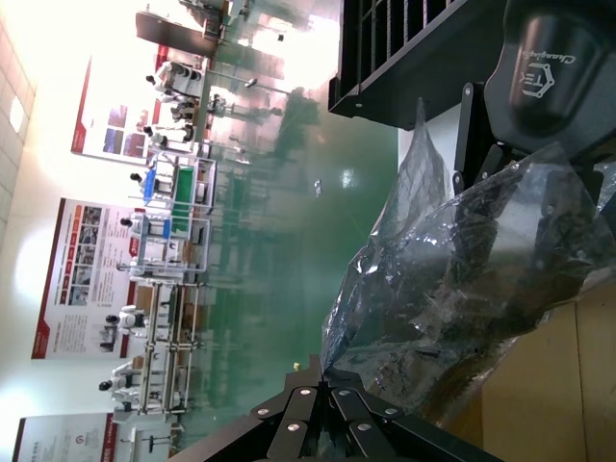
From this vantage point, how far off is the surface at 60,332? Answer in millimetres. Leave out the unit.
6155
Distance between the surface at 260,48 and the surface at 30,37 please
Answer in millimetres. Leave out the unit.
3955
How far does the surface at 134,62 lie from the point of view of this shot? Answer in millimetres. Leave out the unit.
6813
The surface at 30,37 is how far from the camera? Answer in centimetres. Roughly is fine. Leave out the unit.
592
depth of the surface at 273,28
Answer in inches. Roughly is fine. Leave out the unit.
174
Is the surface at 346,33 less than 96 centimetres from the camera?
yes
